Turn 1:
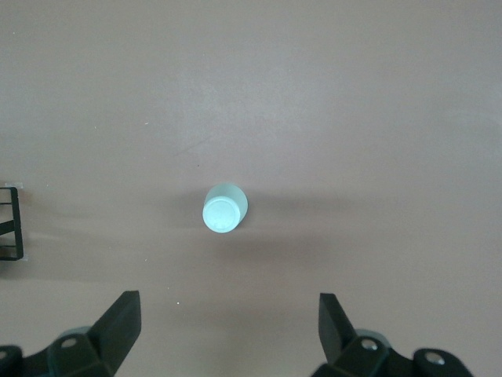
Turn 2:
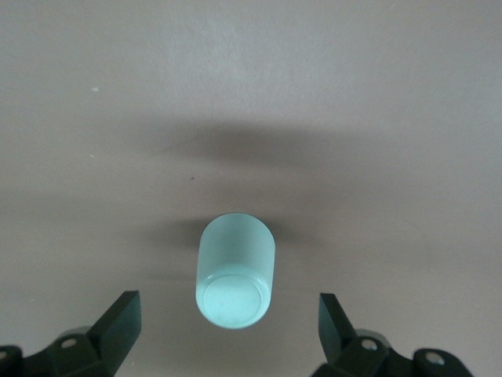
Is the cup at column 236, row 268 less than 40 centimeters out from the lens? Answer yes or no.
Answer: yes
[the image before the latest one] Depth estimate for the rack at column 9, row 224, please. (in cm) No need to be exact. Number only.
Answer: 51
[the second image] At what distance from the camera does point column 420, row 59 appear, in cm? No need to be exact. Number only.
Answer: 25
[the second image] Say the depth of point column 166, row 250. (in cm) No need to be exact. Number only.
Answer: 30
